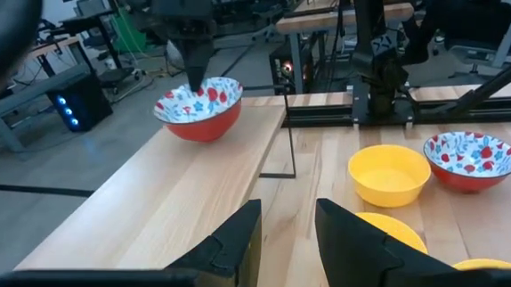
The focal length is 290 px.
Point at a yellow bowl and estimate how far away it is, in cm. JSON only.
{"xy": [388, 168], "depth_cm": 49.7}
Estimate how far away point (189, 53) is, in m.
0.393
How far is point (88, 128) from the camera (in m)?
3.072
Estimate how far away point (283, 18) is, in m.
1.930
